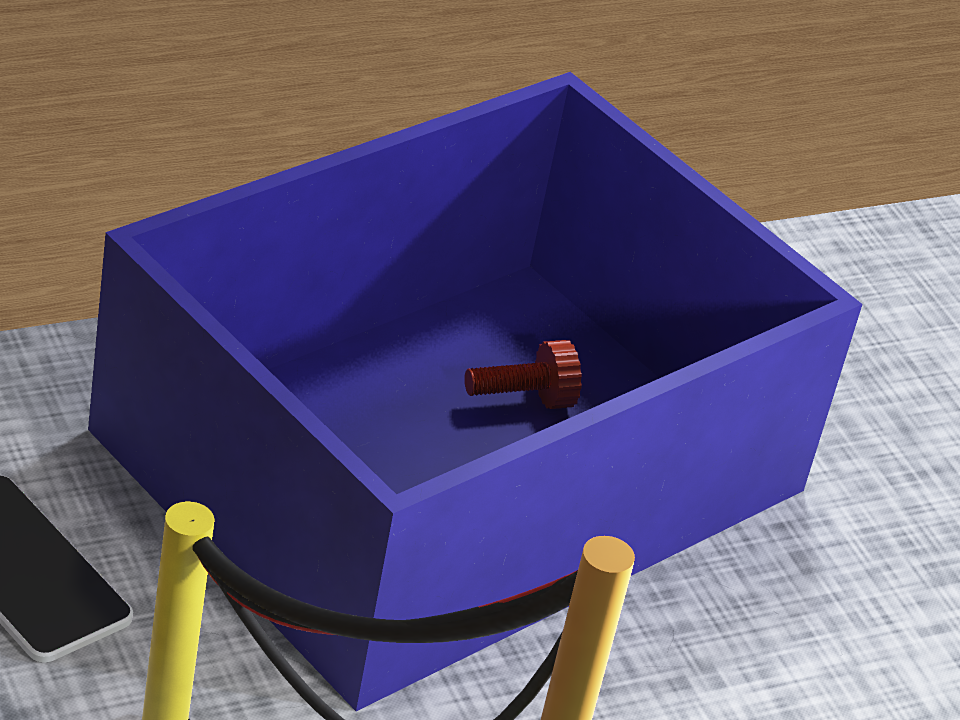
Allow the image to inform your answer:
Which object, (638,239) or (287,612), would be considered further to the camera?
(638,239)

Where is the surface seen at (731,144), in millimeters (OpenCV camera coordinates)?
(316, -271, 3472)

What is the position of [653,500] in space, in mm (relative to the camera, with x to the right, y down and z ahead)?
(113, 92, 1805)

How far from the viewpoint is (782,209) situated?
338.2 centimetres

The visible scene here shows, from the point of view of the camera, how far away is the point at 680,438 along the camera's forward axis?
1.779 m

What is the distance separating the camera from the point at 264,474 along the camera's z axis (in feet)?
5.602

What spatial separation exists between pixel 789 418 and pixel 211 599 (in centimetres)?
40.8

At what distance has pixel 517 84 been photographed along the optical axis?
11.483 feet

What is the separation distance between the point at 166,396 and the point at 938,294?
674 millimetres

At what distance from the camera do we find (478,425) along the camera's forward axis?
6.348ft

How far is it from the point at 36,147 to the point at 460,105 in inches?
21.28

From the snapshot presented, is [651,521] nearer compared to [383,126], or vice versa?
[651,521]

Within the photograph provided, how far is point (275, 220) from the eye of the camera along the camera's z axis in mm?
1852

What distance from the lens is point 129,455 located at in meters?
1.838

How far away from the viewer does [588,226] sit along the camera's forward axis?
2.014m

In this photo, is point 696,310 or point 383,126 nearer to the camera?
point 696,310

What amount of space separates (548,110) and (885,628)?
443 mm
